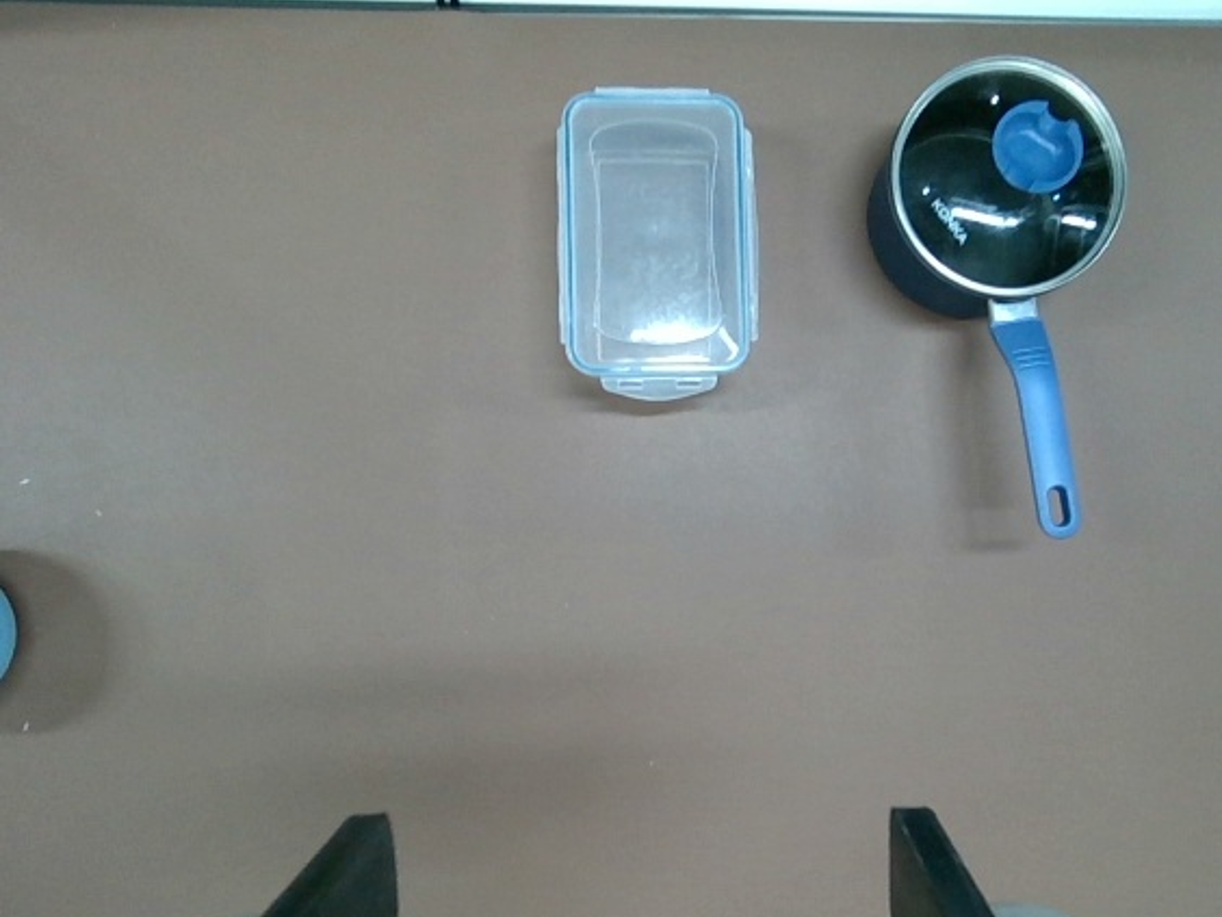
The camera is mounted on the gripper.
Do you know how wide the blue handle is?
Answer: 6.2 cm
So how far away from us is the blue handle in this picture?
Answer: 59.3 cm
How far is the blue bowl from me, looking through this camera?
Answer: 61.2 cm
